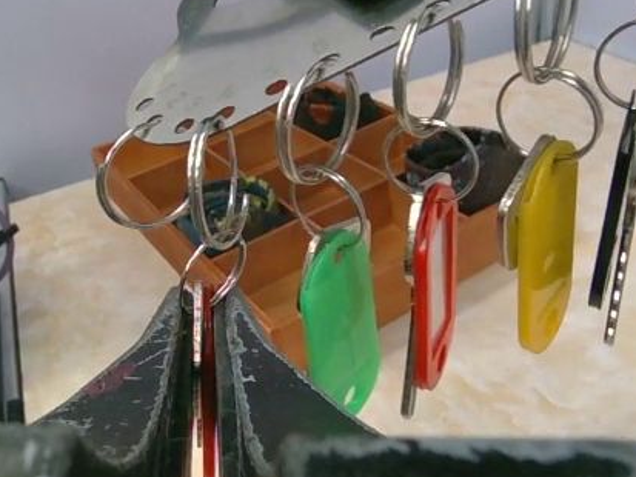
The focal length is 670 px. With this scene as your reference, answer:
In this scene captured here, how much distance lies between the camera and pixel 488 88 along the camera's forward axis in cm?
78.2

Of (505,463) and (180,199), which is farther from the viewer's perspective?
(180,199)

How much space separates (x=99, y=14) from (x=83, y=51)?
43 mm

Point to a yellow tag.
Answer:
(544,243)

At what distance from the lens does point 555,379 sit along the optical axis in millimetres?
432

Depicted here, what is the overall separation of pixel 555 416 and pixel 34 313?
1.274 feet

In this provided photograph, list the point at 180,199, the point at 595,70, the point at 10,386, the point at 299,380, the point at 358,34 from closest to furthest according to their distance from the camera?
the point at 299,380 → the point at 358,34 → the point at 10,386 → the point at 180,199 → the point at 595,70

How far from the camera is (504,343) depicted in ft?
1.504

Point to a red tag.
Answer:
(433, 282)

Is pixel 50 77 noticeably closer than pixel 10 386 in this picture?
No

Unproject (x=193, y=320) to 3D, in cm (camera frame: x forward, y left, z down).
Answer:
(11.8, 2.3, 1.5)

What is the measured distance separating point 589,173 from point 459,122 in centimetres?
14.9

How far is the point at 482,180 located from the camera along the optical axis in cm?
51.1

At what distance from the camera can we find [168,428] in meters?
0.075

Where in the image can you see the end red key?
[207,397]

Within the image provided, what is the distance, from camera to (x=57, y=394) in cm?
45.2

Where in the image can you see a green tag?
(339, 297)

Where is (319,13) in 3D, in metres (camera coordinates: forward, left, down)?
(0.131, 0.000, -0.045)

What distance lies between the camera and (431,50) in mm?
848

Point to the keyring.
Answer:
(525,23)

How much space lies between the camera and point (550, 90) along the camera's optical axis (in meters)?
0.758

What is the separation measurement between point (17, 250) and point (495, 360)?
1.421 ft
